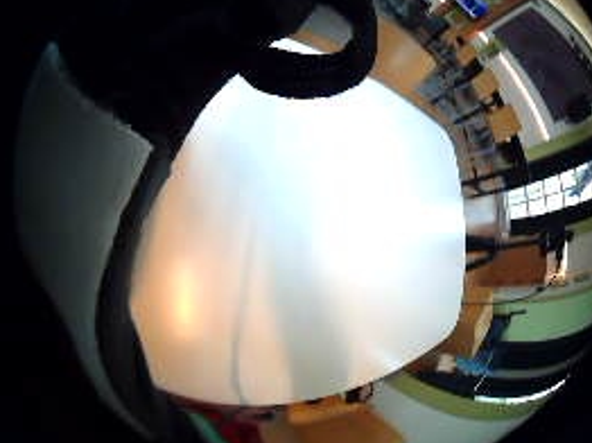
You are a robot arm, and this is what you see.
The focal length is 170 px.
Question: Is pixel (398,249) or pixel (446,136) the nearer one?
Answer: Pixel (398,249)

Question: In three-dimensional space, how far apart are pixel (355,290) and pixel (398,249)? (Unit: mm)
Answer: ~110 mm

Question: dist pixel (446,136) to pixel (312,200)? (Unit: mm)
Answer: ~501 mm

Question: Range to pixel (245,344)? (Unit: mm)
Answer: ~201 mm

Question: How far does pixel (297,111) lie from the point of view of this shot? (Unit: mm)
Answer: ~226 mm

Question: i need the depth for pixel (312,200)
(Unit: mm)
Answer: ~231 mm

